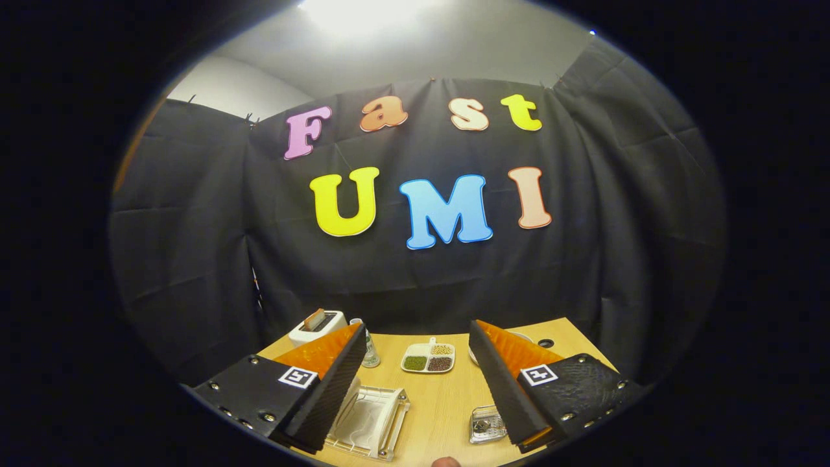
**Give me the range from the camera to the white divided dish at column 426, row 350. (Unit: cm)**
59.6

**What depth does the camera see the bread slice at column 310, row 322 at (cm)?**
52.3

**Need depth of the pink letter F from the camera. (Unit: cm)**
74.8

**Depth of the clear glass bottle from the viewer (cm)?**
51.4

